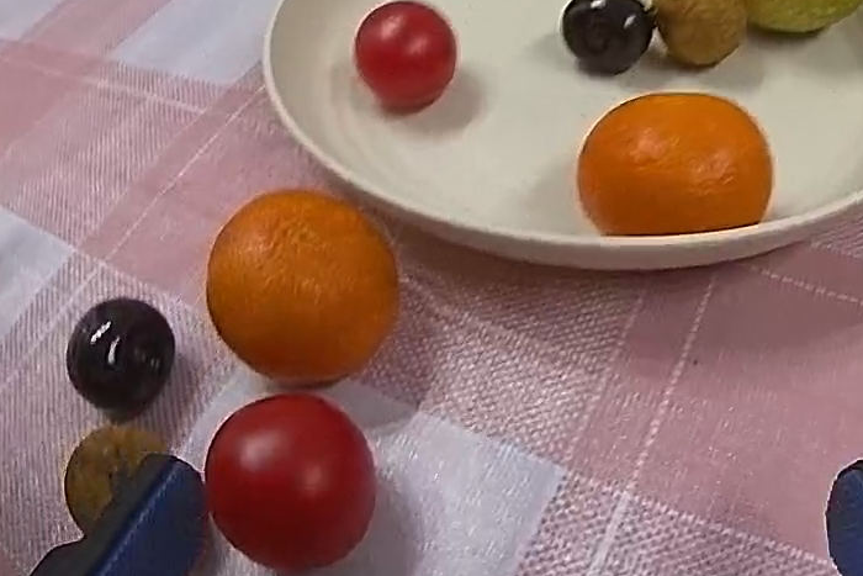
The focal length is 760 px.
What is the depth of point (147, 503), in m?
0.09
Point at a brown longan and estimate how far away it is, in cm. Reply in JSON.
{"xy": [702, 14], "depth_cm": 19.4}
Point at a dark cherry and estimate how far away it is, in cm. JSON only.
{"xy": [607, 32], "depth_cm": 19.9}
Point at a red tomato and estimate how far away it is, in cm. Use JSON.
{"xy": [406, 54], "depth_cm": 19.1}
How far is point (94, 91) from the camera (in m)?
0.24
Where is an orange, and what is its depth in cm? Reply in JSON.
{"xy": [674, 165], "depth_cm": 14.4}
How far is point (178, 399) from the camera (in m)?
0.16
